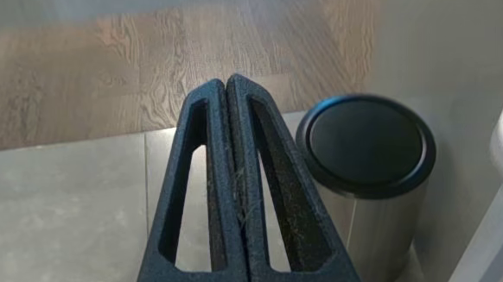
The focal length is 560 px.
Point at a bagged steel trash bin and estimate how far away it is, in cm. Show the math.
Location: (362, 134)
Edges: (343, 96), (412, 240)
Span in pixels = √((412 - 343)² + (240 - 96)²) = 160 px
Real span ≈ 26.4 cm
Depth = focal length · real span / span in pixels = 560 · 26.4 / 160 = 92.4 cm
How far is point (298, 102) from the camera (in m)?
1.333
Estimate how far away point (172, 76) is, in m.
1.433
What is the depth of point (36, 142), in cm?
133.4
